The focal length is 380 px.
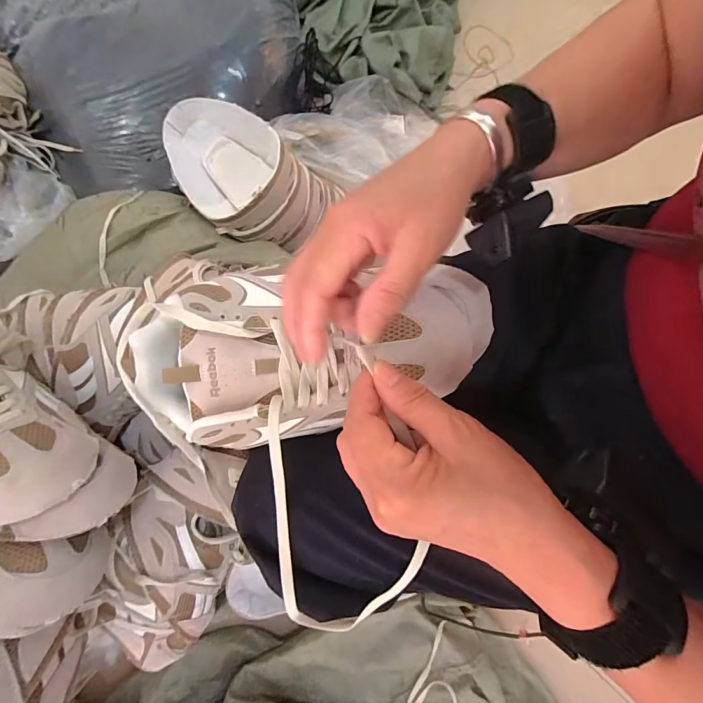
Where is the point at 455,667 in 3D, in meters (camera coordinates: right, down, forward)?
(0.159, 0.479, 0.573)

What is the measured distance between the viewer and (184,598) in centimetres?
40.4

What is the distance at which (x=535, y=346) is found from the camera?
0.309 metres

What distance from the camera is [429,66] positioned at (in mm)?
853

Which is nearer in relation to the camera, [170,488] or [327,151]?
[170,488]

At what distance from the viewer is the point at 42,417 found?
1.164 ft

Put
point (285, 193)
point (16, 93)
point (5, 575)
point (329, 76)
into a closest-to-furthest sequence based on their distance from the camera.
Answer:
point (5, 575)
point (285, 193)
point (16, 93)
point (329, 76)

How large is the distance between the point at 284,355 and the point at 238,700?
570mm

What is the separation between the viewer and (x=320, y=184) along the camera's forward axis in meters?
0.615

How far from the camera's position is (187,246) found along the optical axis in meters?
0.572

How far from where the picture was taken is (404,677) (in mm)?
582

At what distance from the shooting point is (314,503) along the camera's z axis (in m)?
0.272

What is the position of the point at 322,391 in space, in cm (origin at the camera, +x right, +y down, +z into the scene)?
(-2.0, 2.8, 27.0)

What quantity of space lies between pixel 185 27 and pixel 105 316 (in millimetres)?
627

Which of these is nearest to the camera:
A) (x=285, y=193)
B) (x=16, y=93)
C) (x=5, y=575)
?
(x=5, y=575)

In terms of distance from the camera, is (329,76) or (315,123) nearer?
(315,123)

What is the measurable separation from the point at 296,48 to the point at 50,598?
95.0 centimetres

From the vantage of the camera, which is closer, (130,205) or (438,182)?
(438,182)

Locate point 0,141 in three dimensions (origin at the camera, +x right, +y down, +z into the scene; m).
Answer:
(-0.626, -0.375, 0.695)

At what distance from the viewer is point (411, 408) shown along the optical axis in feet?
0.649

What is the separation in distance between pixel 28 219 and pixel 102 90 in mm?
272

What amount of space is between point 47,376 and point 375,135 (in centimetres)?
72.4

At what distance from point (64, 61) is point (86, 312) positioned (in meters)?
0.613
